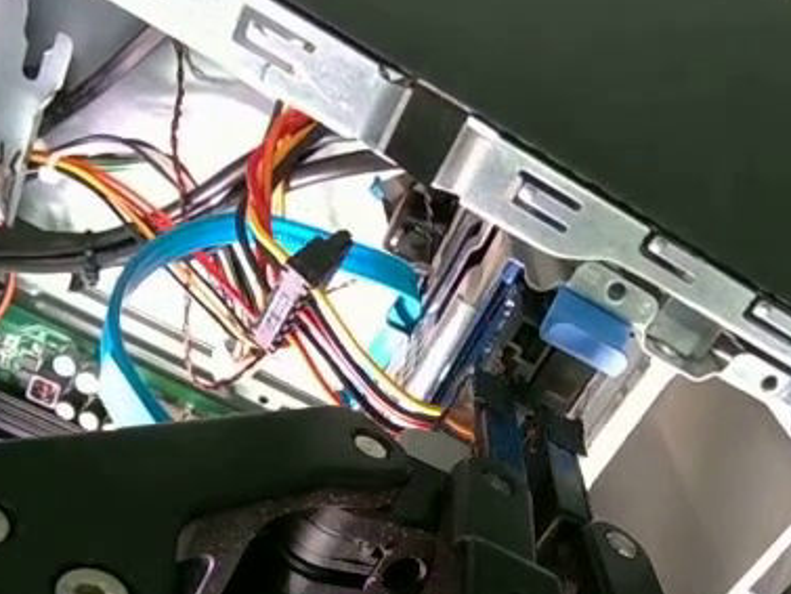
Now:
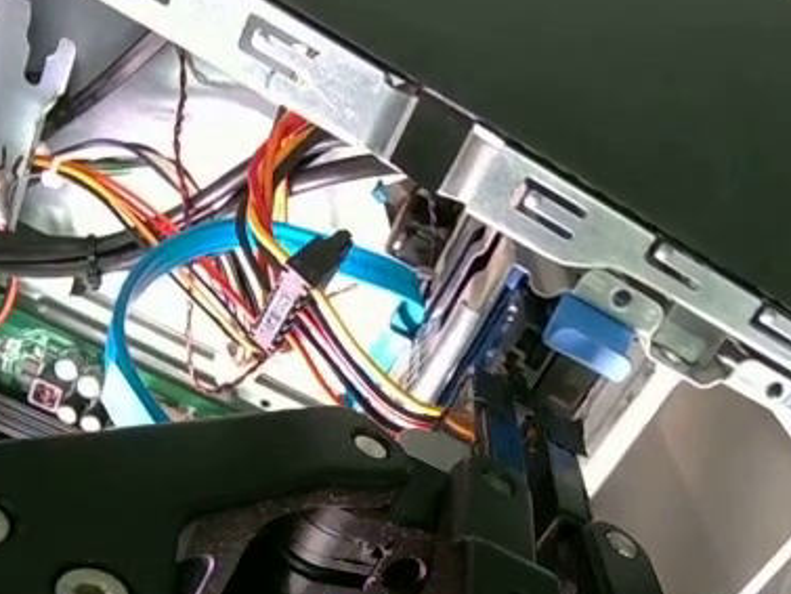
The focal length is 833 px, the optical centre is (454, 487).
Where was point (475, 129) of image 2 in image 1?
[469, 121]
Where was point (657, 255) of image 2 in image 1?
[651, 247]
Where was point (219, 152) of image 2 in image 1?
[217, 148]
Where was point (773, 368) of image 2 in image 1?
[767, 361]
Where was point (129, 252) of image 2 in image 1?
[126, 248]
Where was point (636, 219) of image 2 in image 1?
[631, 212]
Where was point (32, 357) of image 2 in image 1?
[30, 353]
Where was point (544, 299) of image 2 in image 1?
[539, 292]
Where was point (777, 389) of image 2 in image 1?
[771, 382]
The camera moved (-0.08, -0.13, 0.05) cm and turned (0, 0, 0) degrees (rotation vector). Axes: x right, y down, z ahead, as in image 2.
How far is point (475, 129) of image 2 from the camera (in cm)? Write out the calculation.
Same point in image 1: (469, 121)
Lens distortion: small
Without the rotation = (469, 121) rotated by (0, 0, 0) degrees = (469, 121)
Disparity in y = 121 - 129 = -8 px, too small to triangulate
Depth by eye ≈ 12.8 cm
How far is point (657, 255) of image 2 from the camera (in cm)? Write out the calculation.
Same point in image 1: (651, 247)
Lens distortion: small
Without the rotation = (651, 247) rotated by (0, 0, 0) degrees = (651, 247)
Disparity in y = 247 - 255 = -8 px, too small to triangulate
Depth by eye ≈ 13.8 cm
